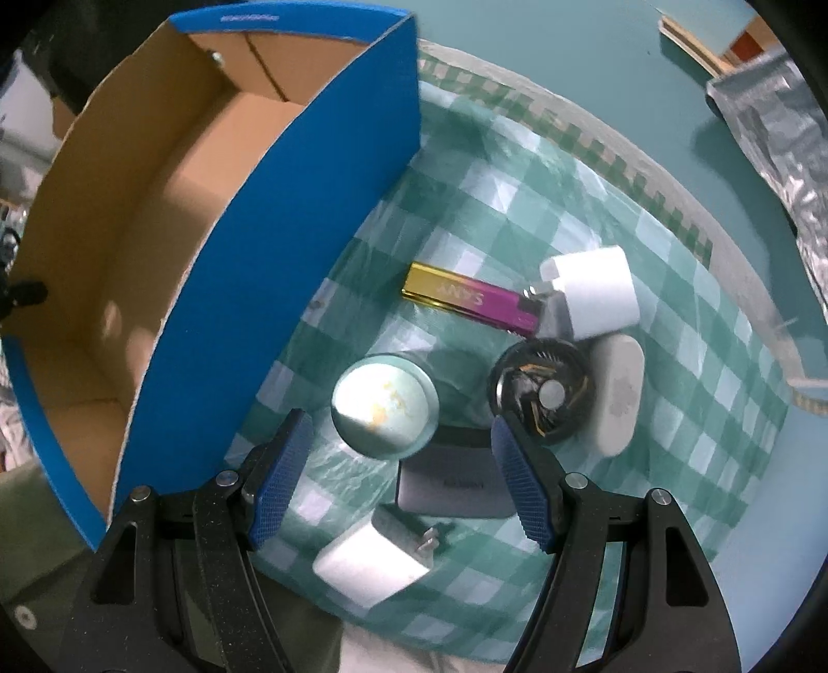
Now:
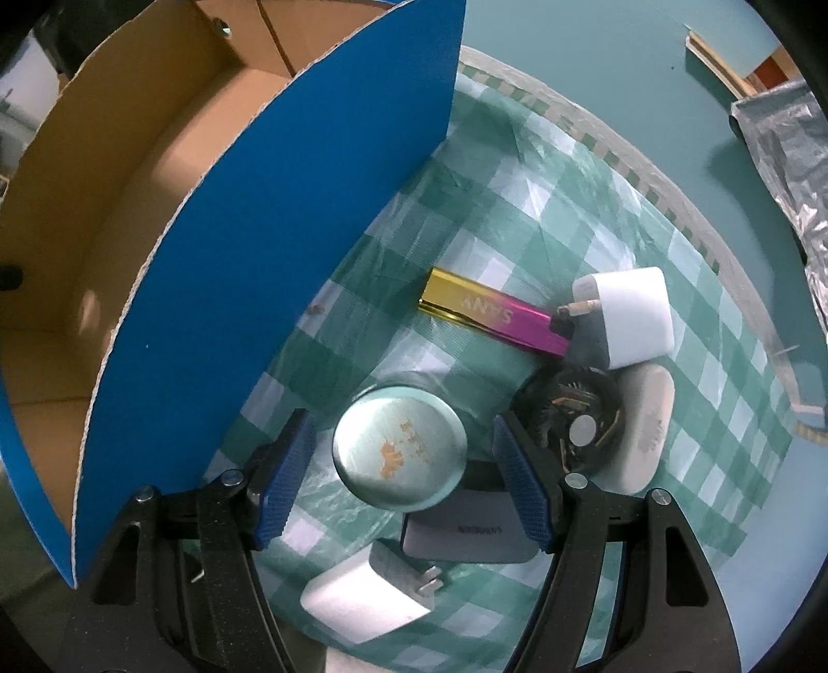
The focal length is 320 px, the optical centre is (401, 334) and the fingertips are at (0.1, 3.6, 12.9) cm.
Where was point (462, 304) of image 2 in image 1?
[438, 291]
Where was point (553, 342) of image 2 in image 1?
[522, 319]
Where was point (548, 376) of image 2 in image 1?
[520, 348]
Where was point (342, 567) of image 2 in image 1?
[349, 532]
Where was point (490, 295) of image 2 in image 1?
[463, 281]
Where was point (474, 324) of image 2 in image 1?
[451, 307]
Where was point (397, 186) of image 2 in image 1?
[380, 195]
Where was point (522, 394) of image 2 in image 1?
[498, 365]
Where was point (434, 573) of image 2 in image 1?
[432, 534]
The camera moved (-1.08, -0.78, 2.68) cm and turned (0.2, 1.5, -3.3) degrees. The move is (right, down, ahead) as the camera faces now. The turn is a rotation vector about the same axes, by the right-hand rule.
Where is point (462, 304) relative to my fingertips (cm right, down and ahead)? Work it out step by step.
Same point in image 1: (438, 291)
Lens distortion: small
With the camera's turn undone = (438, 291) rotated by (-0.2, -1.5, 3.3) degrees = (432, 294)
Parallax in x = 432 − 462 = -30 px
Pixels from centre = 432 − 401 = 31 px
Depth = (focal length × move right − pixels from centre × move ahead) ÷ parallax = (320 × (-1.08) − 31 × 2.68) ÷ (-30) = (-345.6 − 83.08) ÷ (-30) = -428.68 ÷ (-30) = 14.3 cm
Right of the camera = (x − centre x) × depth ÷ focal length = (462 − 401) × 14.3 ÷ 320 = 2.7 cm
Down from the camera = (y − centre y) × depth ÷ focal length = (304 − 334) × 14.3 ÷ 320 = -1.3 cm
From the fingertips = (right, down, depth) − fingertips = (2.7, -1.3, 14.3) − (0.1, 3.6, 12.9) = (2.6, -4.9, 1.4) cm
If I closed now, would that point be between the fingertips? no
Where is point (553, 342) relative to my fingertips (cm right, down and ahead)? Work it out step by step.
Same point in image 1: (522, 319)
Lens distortion: too large to triangulate
Depth ≈ 14.2 cm
Right of the camera ≈ 7.3 cm
Down from the camera ≈ 0.4 cm
From the fingertips = (right, down, depth) − fingertips = (7.3, 0.4, 14.2) − (0.1, 3.6, 12.9) = (7.2, -3.2, 1.3) cm
If I closed now, would that point be between the fingertips? no
